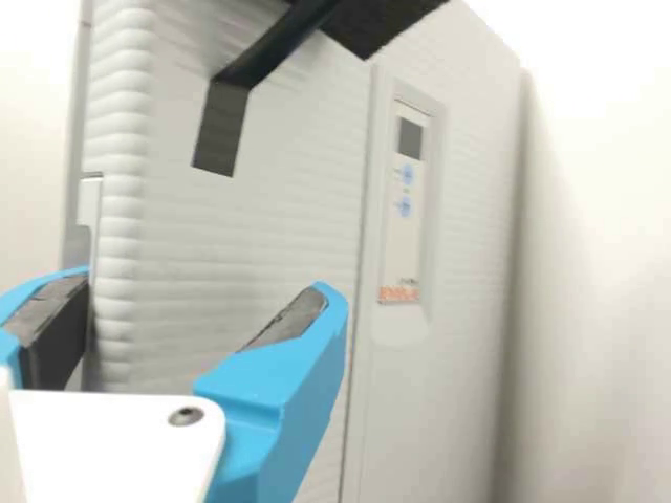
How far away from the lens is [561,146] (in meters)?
0.307

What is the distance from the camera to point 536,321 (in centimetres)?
31.6

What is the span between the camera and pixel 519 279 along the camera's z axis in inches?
12.52

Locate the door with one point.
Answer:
[252,253]

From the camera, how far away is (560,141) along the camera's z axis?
1.007 ft

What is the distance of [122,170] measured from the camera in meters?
0.104
